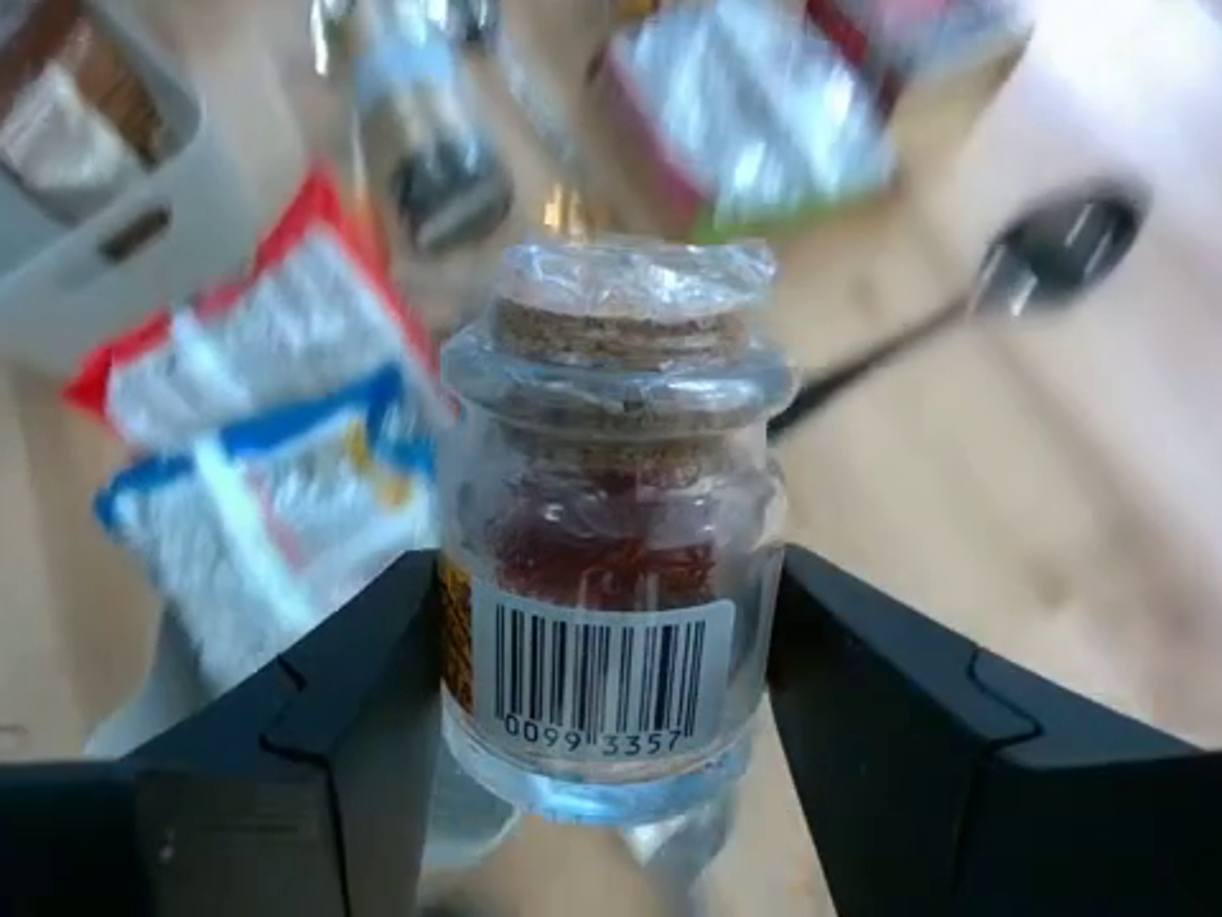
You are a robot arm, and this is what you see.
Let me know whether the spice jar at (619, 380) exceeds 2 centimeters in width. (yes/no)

yes

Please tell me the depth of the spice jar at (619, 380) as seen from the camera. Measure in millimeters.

The spice jar at (619, 380) sits about 79 millimeters away.

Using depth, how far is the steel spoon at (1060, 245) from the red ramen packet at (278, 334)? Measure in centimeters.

Approximately 32.4 centimeters.

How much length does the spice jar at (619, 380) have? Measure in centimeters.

6.3 centimeters, roughly.

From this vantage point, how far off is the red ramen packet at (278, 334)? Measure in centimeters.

Maybe 27.5 centimeters.

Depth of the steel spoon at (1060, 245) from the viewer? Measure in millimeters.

It's roughly 354 millimeters from the lens.

